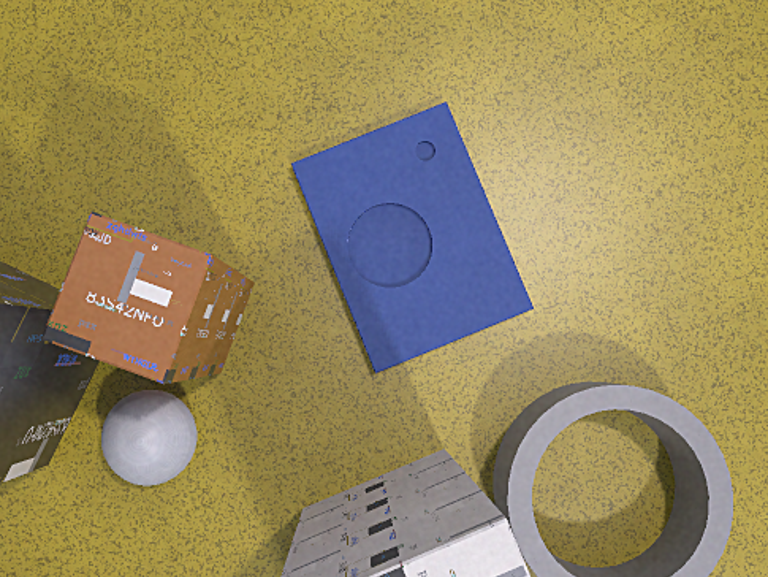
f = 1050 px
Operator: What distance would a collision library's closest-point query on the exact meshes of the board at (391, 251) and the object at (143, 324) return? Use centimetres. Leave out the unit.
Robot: 3.8
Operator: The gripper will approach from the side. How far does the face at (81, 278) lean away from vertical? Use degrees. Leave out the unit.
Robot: 90
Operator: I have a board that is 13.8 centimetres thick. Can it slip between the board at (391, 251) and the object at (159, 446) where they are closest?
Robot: nope
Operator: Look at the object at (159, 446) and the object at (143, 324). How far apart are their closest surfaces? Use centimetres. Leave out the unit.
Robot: 1.5
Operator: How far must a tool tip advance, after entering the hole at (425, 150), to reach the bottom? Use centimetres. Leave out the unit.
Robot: 0.3
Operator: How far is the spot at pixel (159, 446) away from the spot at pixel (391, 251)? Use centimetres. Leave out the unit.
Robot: 14.1
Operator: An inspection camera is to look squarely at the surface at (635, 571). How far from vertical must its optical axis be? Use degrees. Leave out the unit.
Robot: 90
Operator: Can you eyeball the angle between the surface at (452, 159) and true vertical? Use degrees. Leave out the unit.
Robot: 90
